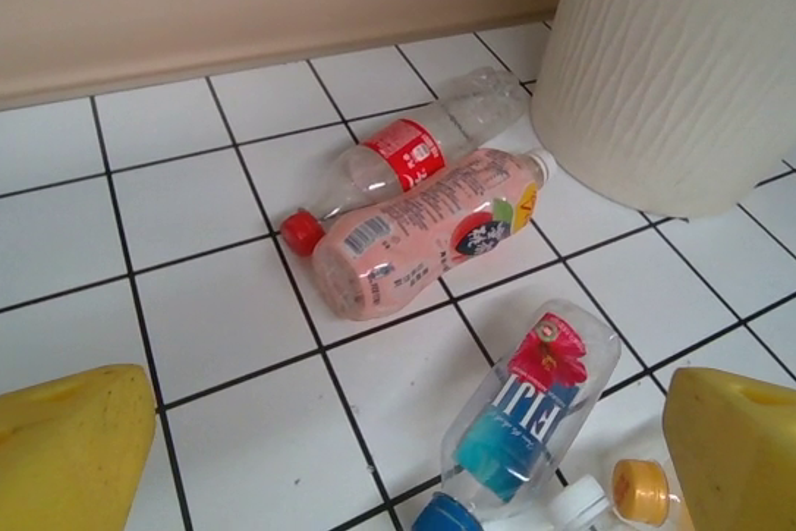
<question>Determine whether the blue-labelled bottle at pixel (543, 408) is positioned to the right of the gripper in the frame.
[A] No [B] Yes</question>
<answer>[B]</answer>
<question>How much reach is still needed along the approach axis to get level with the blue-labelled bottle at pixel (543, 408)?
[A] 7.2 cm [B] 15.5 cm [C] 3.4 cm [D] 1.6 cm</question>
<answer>[B]</answer>
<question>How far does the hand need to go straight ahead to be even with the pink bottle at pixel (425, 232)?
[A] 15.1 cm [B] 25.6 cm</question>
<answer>[B]</answer>
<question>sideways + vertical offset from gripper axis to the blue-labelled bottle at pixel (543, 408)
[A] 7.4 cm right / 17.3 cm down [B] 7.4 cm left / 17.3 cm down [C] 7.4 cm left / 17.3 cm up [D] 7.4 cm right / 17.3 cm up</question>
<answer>[A]</answer>
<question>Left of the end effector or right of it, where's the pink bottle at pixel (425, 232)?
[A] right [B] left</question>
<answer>[A]</answer>
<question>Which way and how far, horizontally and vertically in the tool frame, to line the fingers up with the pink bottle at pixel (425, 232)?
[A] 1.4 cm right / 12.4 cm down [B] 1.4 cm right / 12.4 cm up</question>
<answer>[A]</answer>
